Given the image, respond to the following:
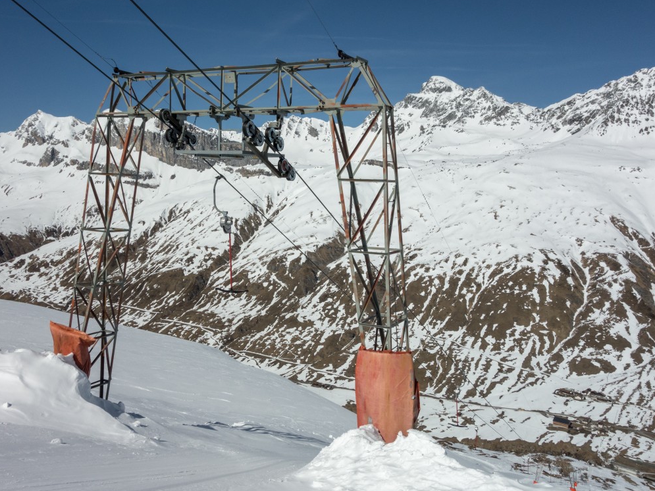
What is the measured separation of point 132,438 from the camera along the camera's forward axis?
1260 centimetres

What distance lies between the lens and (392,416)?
47.1ft

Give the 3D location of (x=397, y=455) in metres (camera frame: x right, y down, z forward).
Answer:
(1.60, 4.77, 11.75)

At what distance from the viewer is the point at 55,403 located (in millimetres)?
12632

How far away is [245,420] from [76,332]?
872 cm

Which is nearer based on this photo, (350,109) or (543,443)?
(350,109)

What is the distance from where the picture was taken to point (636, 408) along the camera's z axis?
80422mm

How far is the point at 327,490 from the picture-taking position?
10.2 m

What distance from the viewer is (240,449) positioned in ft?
48.6

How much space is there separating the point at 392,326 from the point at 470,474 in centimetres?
704

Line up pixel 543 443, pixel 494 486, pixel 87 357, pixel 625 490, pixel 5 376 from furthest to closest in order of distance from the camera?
pixel 543 443
pixel 625 490
pixel 87 357
pixel 5 376
pixel 494 486

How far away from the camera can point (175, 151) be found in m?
18.1

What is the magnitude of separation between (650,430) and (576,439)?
11609mm

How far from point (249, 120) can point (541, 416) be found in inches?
3050

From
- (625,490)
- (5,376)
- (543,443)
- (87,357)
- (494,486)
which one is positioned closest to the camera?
(494,486)

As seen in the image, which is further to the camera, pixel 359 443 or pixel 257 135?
pixel 257 135

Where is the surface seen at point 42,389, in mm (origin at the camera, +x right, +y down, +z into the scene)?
(-7105, 3580, 12733)

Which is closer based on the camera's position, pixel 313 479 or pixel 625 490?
pixel 313 479

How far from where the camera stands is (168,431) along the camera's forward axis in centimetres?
1506

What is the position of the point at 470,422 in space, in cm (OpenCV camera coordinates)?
(2148, 2668, 7810)

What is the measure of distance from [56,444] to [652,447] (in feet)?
257

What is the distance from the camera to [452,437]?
235 ft

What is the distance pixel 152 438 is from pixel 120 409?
2.67 metres
